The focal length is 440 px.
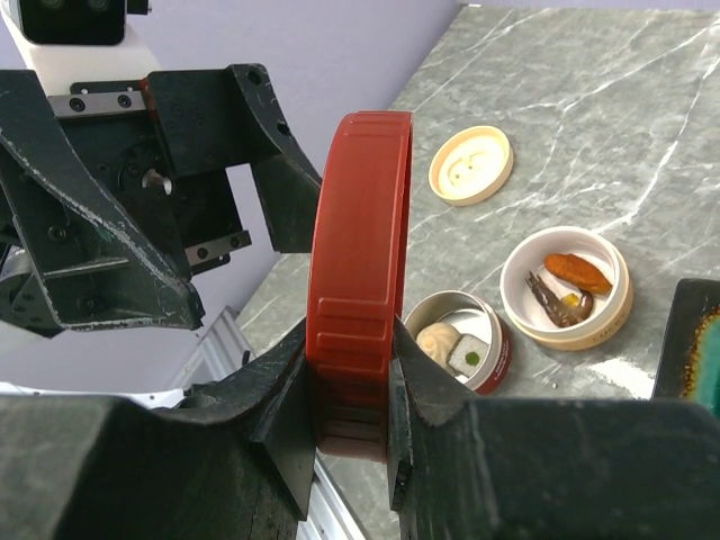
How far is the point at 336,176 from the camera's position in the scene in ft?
0.35

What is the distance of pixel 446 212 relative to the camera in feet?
2.00

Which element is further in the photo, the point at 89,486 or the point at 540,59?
the point at 540,59

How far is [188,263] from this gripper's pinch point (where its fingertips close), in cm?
10.3

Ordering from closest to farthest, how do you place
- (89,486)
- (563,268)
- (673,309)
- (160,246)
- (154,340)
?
1. (89,486)
2. (160,246)
3. (673,309)
4. (563,268)
5. (154,340)

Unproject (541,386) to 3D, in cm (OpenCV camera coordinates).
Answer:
(17.3, 11.8, 43.9)

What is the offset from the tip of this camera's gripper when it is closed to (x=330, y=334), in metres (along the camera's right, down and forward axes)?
(-0.004, -0.003, -0.047)

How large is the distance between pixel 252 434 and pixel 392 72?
0.83 meters

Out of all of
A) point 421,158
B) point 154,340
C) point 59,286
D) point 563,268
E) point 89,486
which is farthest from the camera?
point 154,340

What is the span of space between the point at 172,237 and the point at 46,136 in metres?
0.06

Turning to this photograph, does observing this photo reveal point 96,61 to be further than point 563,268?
No

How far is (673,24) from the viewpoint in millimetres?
516

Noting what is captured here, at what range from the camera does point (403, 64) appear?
80.7cm

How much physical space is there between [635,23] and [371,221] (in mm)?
630

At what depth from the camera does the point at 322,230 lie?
10.3 cm

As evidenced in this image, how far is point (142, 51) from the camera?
0.22 metres

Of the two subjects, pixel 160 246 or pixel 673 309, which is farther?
pixel 673 309

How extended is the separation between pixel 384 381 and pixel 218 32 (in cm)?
67.3

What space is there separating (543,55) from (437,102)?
0.560 ft

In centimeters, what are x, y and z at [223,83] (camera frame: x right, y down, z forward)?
(-7.6, -9.6, 23.0)

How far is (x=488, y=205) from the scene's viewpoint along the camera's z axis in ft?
1.87

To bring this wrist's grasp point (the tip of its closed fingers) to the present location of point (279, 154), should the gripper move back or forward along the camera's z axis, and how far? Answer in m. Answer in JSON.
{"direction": "forward", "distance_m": 0.067}

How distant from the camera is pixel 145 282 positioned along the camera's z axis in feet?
0.49

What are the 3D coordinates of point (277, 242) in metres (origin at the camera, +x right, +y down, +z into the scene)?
(-0.050, -0.014, 0.243)

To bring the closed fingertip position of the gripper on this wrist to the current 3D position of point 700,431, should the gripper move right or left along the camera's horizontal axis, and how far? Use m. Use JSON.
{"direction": "right", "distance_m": 0.029}

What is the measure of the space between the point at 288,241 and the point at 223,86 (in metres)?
0.09

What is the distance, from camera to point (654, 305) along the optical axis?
408 mm
